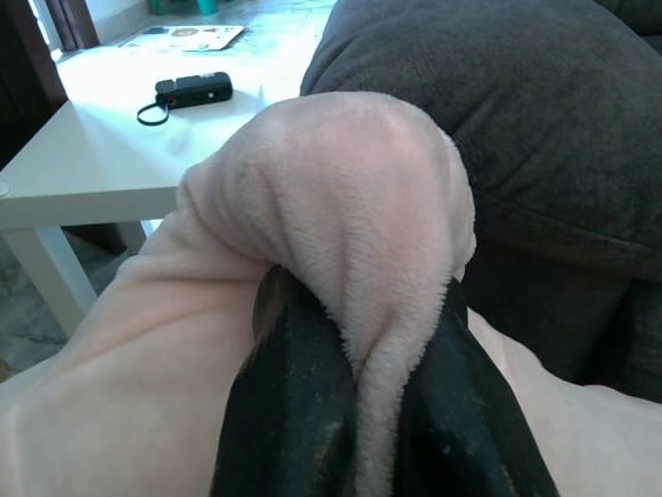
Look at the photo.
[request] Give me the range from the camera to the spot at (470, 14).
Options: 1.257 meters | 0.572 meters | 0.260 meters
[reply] 0.260 meters
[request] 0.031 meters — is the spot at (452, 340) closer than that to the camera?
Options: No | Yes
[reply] No
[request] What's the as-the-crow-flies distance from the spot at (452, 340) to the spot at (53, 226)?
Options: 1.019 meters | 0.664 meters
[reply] 0.664 meters
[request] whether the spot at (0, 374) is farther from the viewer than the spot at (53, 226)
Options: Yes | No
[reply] Yes
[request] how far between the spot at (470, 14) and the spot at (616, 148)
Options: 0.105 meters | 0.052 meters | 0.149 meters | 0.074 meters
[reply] 0.105 meters
